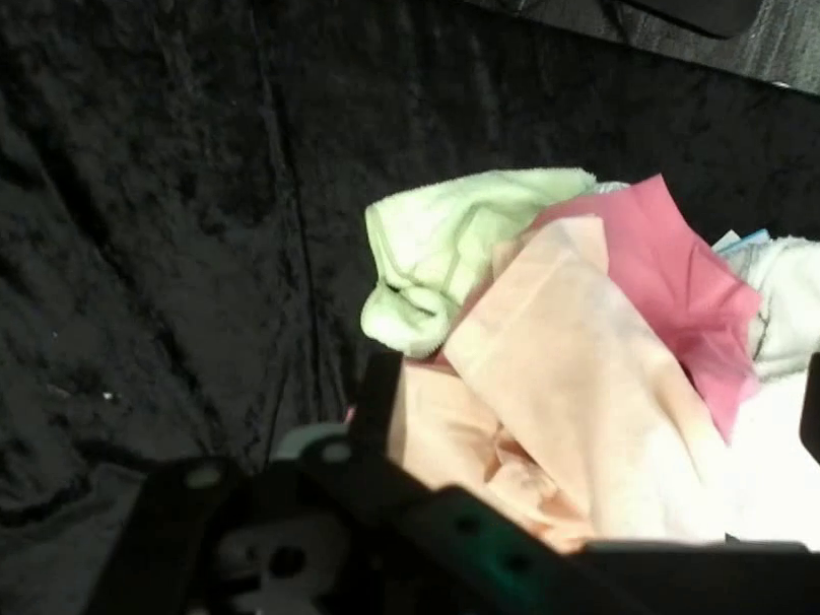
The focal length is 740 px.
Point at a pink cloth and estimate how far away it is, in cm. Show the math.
Location: (695, 303)
Edge pixels: (589, 195), (755, 376)
Size in pixels = sqrt((755 - 589)**2 + (376 - 195)**2) = 246 px
Actual size ~ 13.9 cm
Depth = focal length * actual size / size in pixels = 740 * 13.9 / 246 = 41.8 cm
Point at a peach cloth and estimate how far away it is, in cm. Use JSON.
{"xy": [560, 418], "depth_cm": 37.7}
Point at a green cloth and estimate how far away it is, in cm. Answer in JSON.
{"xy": [438, 225], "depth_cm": 43.2}
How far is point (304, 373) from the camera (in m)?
0.484
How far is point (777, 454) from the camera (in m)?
0.433
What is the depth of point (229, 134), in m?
0.459
